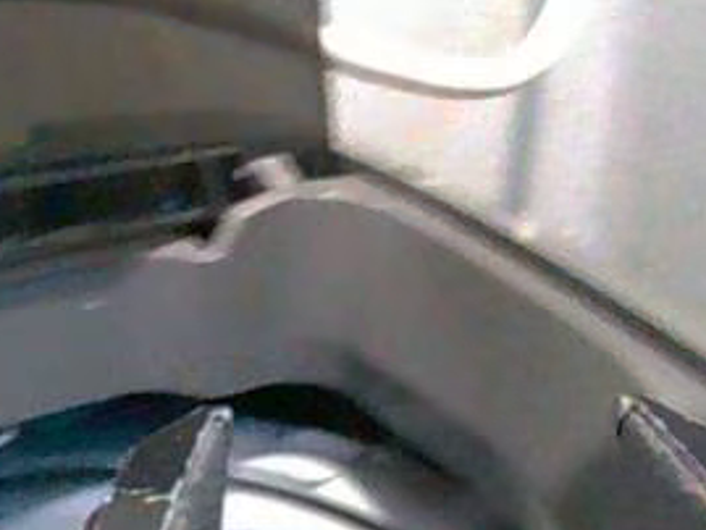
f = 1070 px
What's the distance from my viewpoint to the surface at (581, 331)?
approx. 36.0 cm
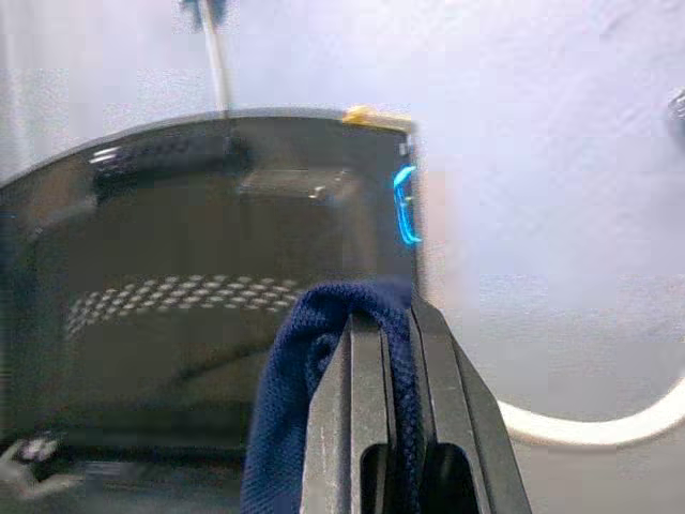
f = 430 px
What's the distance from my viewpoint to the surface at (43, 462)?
approx. 42.1 cm
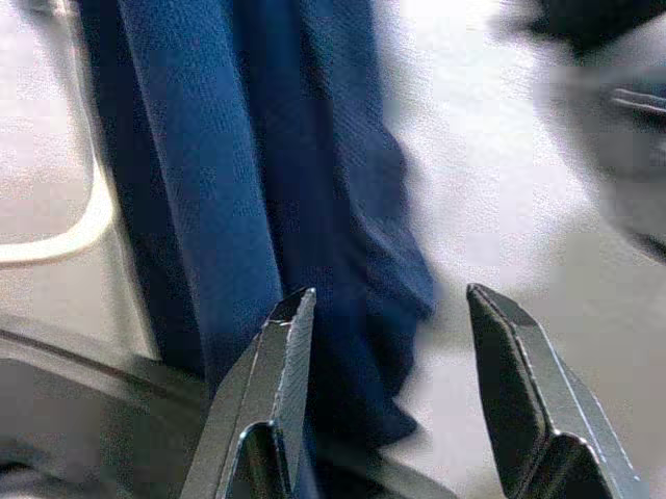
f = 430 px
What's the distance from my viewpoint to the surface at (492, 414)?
approx. 9.1 cm
